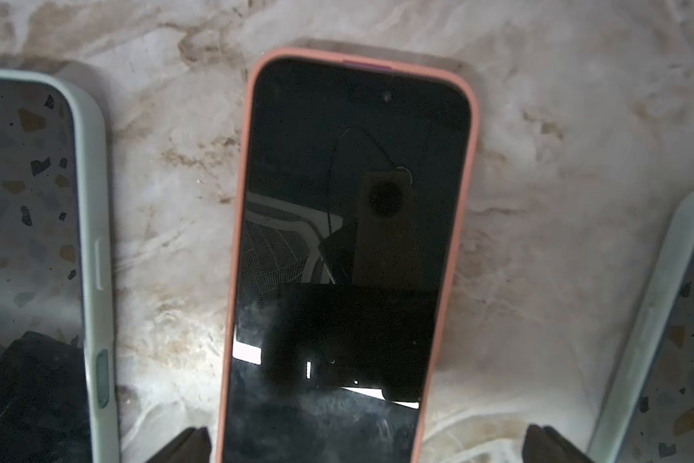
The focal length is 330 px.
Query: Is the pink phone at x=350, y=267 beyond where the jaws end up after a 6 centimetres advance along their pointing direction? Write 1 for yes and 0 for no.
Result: 0
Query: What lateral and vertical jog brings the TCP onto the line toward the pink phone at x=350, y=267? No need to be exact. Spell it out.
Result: left one centimetre; up three centimetres
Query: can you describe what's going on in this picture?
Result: a phone in a case lies face up with its screen dark and reflecting things above it, and two more cased devices are partly in view at the left and right edges. they're all on a marble-looking surface. two dark gripper tips poke in at the bottom.
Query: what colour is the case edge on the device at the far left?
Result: it's a pale greenish grey.
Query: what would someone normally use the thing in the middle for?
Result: it's a phone, so it's normally used for calls, messages and apps.
